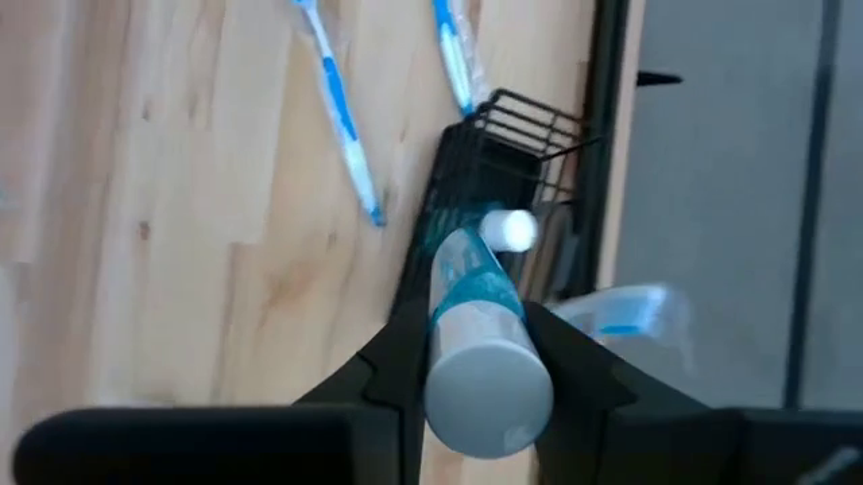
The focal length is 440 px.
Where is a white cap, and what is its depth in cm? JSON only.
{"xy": [507, 227], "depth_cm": 23.0}
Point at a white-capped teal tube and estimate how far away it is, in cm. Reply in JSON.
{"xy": [490, 392], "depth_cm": 7.2}
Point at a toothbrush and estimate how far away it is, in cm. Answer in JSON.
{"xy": [333, 93], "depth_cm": 29.8}
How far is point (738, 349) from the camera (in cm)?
145.1
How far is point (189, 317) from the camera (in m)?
0.286
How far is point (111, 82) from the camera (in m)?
0.273
